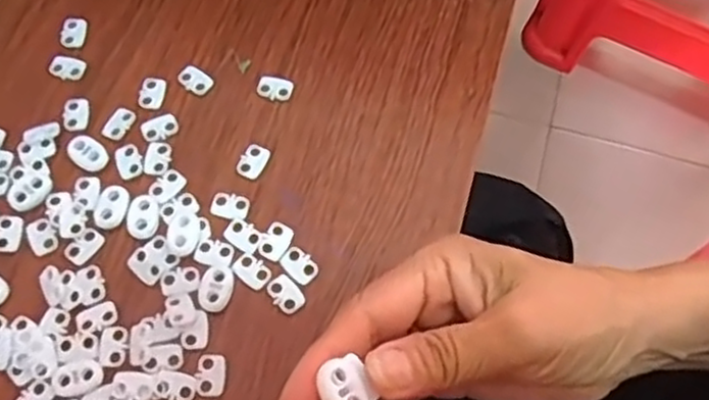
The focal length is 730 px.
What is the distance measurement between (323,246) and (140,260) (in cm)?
8.9

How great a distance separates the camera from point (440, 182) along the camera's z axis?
0.382 meters

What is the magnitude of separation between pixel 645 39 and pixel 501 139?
215mm

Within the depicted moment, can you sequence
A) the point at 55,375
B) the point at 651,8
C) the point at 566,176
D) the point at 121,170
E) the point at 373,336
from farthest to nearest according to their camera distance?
the point at 566,176
the point at 651,8
the point at 121,170
the point at 55,375
the point at 373,336

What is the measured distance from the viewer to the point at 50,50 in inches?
15.94

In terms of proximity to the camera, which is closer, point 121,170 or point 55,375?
point 55,375

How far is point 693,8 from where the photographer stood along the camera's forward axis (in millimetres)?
1176

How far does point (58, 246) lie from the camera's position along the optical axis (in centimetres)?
35.7

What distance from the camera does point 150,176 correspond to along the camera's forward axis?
374 millimetres

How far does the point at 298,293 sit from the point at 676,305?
0.165 m

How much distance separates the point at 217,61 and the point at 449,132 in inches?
5.28

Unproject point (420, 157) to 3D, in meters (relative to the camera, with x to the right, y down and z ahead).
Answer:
(0.035, -0.022, 0.387)

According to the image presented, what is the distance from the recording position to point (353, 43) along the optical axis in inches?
16.33

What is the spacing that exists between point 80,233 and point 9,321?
52 millimetres

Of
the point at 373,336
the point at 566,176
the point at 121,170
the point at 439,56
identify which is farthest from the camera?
the point at 566,176

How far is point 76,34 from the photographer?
0.410m

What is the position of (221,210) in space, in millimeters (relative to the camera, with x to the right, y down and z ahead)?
(-67, 5, 367)

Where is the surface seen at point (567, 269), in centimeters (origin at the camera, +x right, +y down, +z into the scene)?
(8.2, 2.7, 28.2)

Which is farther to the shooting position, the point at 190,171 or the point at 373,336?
the point at 190,171

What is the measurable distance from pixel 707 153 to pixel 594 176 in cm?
14.8

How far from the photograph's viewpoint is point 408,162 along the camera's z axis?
0.385 m

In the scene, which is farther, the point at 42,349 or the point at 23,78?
the point at 23,78

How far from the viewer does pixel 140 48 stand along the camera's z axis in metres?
0.410
